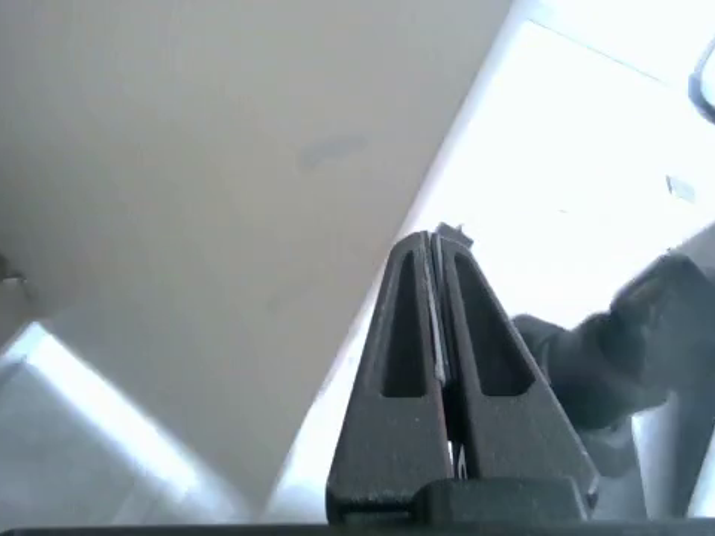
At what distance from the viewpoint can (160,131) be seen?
38.0 centimetres

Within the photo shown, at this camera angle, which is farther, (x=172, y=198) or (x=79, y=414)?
(x=79, y=414)

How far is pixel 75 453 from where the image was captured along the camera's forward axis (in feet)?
2.214

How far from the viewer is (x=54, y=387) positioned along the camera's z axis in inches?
27.75

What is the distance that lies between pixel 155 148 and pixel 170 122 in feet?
0.103

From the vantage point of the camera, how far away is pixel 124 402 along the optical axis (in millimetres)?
722

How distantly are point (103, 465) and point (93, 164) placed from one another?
0.454 m

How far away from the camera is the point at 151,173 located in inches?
16.22

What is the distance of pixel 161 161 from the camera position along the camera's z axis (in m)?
0.399

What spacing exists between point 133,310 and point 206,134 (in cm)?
28.4

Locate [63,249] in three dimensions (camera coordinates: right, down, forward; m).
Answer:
(-0.309, -0.019, 0.535)

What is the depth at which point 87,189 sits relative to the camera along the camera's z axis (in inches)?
17.93

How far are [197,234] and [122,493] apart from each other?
0.446 metres

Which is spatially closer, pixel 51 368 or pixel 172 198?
pixel 172 198

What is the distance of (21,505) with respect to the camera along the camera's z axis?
0.628 meters

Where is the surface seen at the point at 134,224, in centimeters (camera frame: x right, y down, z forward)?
(-20.4, -4.0, 46.4)

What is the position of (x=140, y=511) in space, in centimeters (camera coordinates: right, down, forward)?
(-29.2, 33.1, 67.4)

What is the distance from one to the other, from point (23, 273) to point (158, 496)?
351 millimetres

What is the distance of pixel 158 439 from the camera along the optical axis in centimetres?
73.0

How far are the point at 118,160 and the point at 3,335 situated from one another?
1.174ft
